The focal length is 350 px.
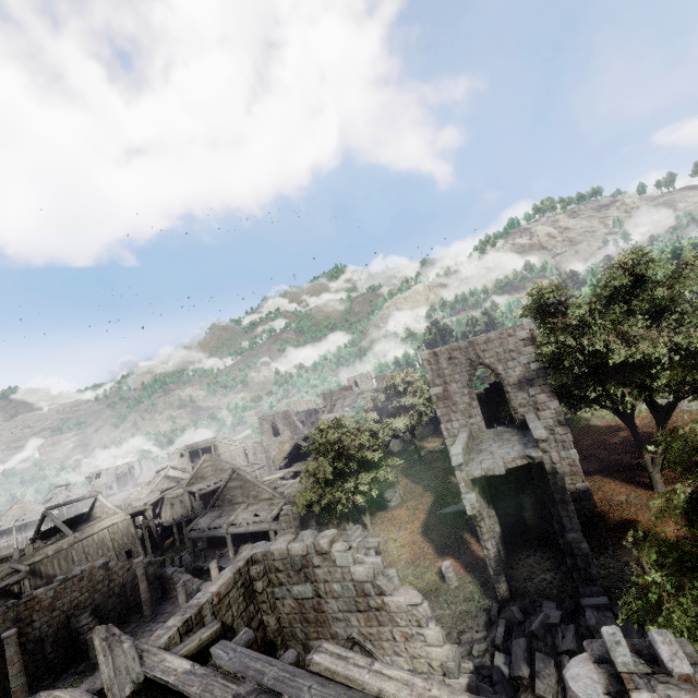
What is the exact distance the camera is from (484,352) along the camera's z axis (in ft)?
62.3

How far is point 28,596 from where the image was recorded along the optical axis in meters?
21.0

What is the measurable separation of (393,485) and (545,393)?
1556 cm

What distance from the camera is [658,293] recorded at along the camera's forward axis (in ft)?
50.7

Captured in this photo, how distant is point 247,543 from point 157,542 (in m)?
17.5

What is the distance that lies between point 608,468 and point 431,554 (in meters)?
11.9

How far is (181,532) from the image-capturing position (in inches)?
1732

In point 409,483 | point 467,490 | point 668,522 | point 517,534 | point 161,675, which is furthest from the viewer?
point 409,483

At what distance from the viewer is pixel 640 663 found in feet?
14.7

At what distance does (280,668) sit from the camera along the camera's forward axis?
23.5ft

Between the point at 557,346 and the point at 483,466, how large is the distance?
23.4ft

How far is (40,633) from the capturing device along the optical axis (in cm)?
2056

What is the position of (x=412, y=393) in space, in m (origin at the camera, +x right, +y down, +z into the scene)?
(5.82, 4.03, 31.84)

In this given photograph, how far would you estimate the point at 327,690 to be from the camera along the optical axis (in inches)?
258

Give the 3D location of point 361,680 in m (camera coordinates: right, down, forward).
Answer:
(0.24, 6.28, 6.62)

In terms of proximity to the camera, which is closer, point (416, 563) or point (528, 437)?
point (528, 437)

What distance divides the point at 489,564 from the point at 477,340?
34.6 ft

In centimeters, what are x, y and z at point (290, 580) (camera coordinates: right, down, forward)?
(-185, 734, 1105)

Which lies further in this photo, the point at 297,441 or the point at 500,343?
the point at 297,441

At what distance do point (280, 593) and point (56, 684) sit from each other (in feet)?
63.7

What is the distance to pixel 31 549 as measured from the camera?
99.8 ft

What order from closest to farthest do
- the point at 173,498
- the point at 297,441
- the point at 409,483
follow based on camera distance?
the point at 409,483, the point at 297,441, the point at 173,498

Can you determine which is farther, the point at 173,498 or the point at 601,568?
the point at 173,498
